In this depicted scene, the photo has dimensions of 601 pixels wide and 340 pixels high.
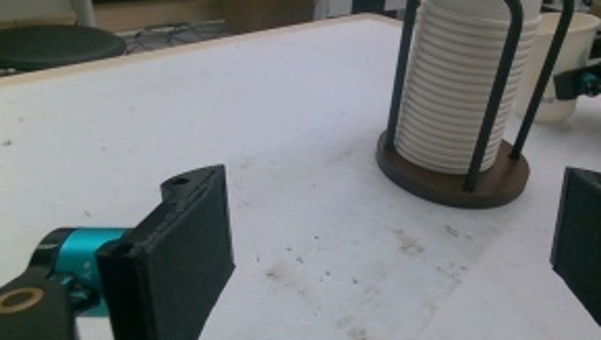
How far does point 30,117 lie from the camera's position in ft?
1.12

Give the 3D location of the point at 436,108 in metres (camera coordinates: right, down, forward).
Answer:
(0.084, -0.038, 0.271)

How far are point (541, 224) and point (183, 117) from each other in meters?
0.27

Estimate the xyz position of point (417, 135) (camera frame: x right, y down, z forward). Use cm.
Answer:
(7.6, -2.2, 28.6)

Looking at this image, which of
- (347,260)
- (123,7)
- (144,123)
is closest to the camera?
(347,260)

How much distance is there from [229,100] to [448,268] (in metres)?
0.24

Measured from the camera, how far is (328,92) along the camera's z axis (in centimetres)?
42.3

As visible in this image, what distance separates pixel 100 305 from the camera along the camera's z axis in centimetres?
7.8

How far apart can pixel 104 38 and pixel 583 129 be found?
110.4cm

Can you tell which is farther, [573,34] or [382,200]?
[573,34]

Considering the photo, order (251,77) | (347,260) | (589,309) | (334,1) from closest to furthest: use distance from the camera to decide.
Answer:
(589,309), (347,260), (251,77), (334,1)

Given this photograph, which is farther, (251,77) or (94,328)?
(251,77)

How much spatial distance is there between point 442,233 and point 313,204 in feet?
0.25

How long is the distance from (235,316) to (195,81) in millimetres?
274

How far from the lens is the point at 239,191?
0.28 metres

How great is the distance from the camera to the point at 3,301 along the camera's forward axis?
0.215ft

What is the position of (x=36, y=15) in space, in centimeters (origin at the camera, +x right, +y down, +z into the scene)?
(-99.7, -58.6, 185.9)

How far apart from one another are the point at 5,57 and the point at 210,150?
0.91m

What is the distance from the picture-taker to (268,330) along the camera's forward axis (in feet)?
0.62

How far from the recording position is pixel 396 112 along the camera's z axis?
0.30 m

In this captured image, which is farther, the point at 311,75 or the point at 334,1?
the point at 334,1

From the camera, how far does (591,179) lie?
0.09m

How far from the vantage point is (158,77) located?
422 mm
